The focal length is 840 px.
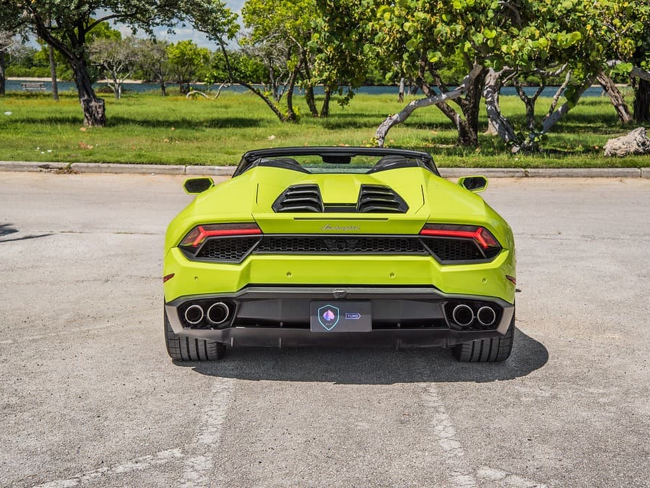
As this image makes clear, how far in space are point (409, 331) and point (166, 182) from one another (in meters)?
11.6

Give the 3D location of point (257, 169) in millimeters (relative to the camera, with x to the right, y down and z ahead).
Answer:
(-424, -470, 5310)

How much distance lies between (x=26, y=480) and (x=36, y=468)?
0.13 metres

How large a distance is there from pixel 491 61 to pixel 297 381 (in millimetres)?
13252

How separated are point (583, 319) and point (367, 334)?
249 cm

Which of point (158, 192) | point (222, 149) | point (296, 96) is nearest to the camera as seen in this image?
point (158, 192)

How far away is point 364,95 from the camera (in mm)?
67530

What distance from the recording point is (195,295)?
459 centimetres

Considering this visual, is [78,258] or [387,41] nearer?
[78,258]

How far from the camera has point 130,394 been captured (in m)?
4.65

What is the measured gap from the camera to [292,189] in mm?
4807

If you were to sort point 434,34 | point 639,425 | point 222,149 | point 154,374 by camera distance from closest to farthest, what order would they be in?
point 639,425 → point 154,374 → point 434,34 → point 222,149

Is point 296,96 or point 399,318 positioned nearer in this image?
point 399,318

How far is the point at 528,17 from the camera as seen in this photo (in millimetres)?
18013

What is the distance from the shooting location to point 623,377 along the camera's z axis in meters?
4.96

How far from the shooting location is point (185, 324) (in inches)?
187

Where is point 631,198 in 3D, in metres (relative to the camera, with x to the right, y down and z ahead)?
(4.90, -0.72, 13.35)

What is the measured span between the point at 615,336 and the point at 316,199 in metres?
2.56

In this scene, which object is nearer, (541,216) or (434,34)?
(541,216)

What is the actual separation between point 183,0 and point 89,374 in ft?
78.1

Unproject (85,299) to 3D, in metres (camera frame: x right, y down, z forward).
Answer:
(-1.97, 0.46, 6.91)

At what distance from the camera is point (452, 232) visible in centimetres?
455

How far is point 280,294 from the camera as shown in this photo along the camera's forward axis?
446 centimetres
